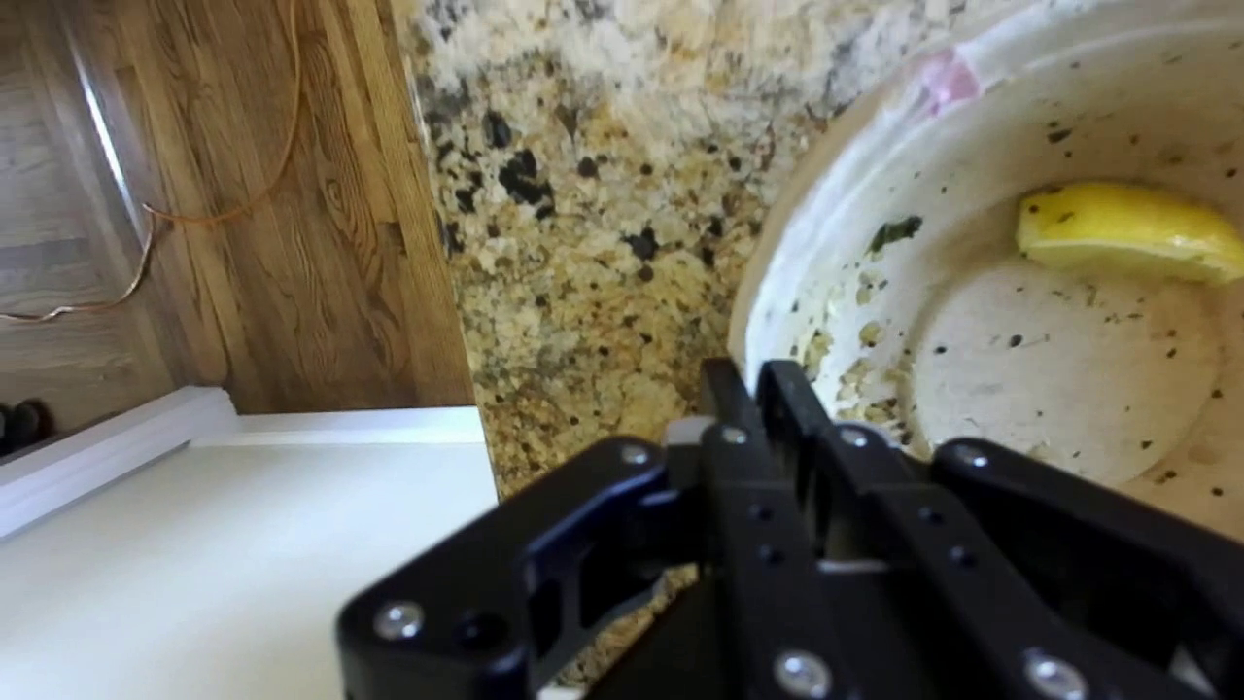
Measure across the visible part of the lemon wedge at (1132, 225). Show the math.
Actual span ≈ 2.3 cm
Edge pixels: (1128, 274), (1136, 185)
Span in the image = sqrt((1136 - 1128)^2 + (274 - 185)^2) = 89 px
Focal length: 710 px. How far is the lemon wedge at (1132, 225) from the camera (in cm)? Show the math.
Depth = focal length * actual span / span in the image = 710 * 2.3 / 89 = 18.3 cm
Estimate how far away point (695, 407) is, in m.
0.268
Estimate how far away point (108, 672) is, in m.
0.834
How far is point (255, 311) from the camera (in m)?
1.581
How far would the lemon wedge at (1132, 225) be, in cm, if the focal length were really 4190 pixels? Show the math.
Depth = focal length * actual span / span in the image = 4190 * 2.3 / 89 = 108.3 cm
